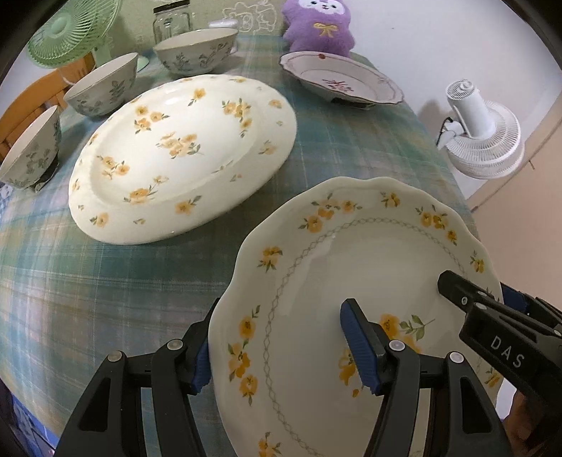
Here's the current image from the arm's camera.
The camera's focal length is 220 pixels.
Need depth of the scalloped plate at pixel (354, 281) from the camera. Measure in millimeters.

126mm

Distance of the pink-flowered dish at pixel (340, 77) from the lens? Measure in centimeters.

27.7cm

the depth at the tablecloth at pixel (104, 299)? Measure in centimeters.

11.3cm

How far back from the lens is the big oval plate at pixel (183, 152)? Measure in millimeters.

170mm

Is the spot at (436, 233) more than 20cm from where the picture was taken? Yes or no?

no

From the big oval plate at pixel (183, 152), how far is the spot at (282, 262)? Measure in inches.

5.2in

